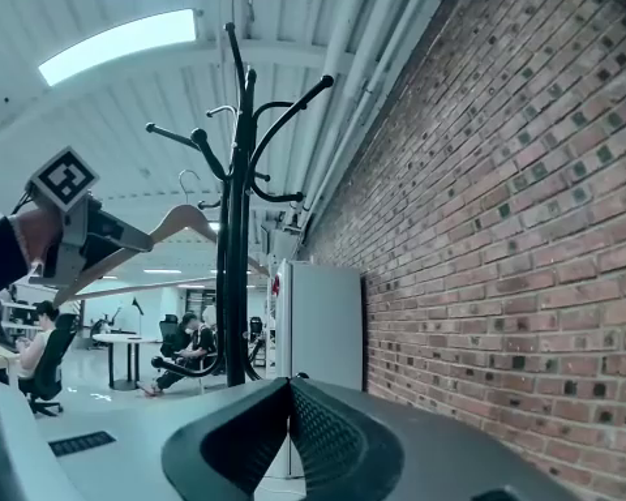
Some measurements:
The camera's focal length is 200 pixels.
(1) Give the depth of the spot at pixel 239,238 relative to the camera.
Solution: 0.317m
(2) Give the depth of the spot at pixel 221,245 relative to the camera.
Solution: 0.307m
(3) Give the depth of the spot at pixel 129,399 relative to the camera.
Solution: 1.440m
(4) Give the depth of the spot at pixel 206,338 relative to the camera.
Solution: 2.208m
